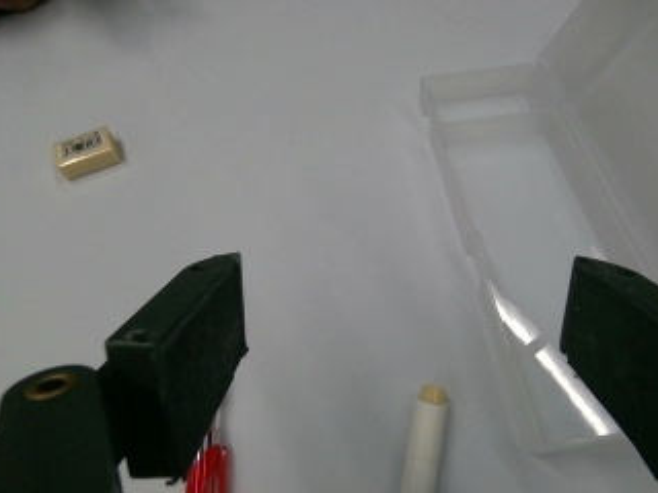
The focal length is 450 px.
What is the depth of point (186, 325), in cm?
7.1
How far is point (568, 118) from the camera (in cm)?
27.4
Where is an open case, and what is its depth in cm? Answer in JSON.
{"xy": [529, 255], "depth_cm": 22.2}
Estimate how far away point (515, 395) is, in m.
0.18
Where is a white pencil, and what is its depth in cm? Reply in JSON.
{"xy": [424, 440], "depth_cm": 16.9}
